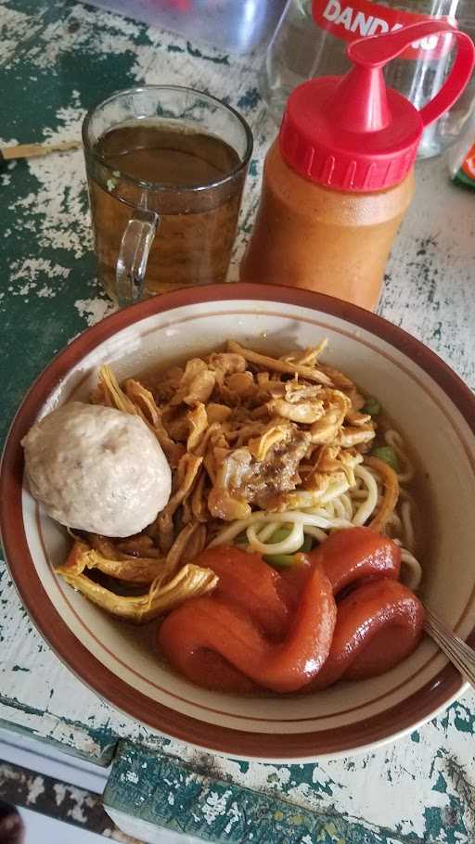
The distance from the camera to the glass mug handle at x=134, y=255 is 44.3 centimeters.
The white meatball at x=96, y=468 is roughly 5.4 centimeters across.
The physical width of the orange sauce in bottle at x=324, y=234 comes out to 5.9 centimeters.
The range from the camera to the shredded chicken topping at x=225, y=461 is 41.8 centimeters.
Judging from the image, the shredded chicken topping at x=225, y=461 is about 13.5 centimeters long.
